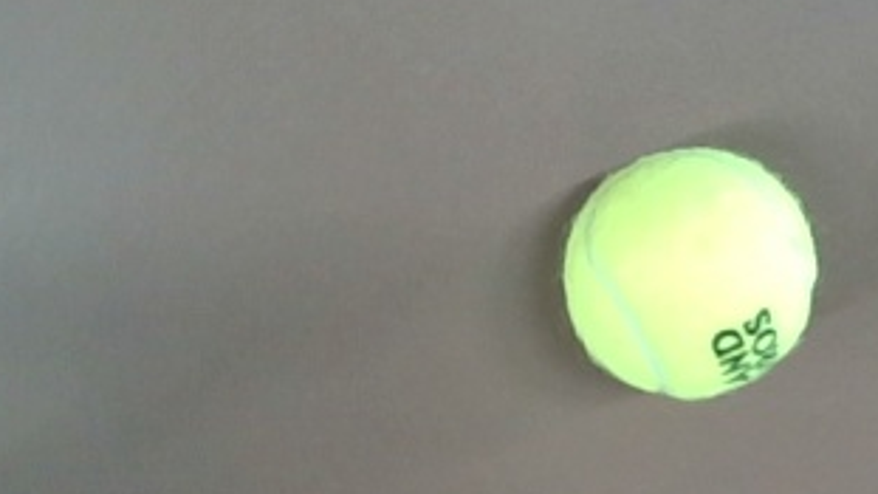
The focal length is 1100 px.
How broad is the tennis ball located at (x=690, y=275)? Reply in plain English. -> It measures about 6.7 cm.
